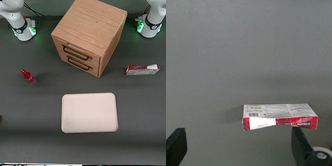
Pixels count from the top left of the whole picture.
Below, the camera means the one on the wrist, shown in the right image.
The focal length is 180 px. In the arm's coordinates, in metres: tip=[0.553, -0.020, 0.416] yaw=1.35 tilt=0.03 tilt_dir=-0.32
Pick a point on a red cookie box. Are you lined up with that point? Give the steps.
Red cookie box: at (280, 117)
Spot straight below the gripper: (246, 62)
Gap right in the image: about 0.096 m
Gap up in the image: about -0.144 m
Image right, in the arm's axes = (cos(yaw), sin(yaw)) = (cos(1.35), sin(1.35)) = (0.219, 0.976)
Image up, in the arm's axes = (-sin(yaw), cos(yaw)) = (-0.976, 0.219)
Move = gap right * image right + gap up * image up = 0.096 * (0.219, 0.976) + (-0.144) * (-0.976, 0.219) = (0.162, 0.062) m
Target = tip + move = (0.553, -0.020) + (0.162, 0.062) = (0.715, 0.042) m
Distance to move = sqrt(0.162^2 + 0.062^2) = 0.173 m
Lined up (within 0.02 m)? 0.173 >= 0.02, so no
